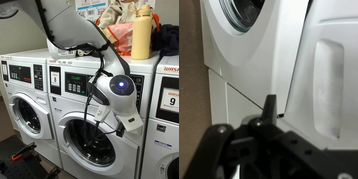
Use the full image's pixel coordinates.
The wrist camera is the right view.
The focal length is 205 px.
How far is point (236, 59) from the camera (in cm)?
36.6
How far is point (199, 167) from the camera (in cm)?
8.2
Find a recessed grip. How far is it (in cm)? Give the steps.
Pixel: (328, 90)
Edge pixels: (326, 136), (329, 41)
Span in the image = √((329 - 326)² + (136 - 41)²) = 95 px
Actual span ≈ 11.1 cm
Depth = focal length × actual span / span in the image = 205 × 11.1 / 95 = 24.0 cm
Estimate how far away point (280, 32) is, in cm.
22.3
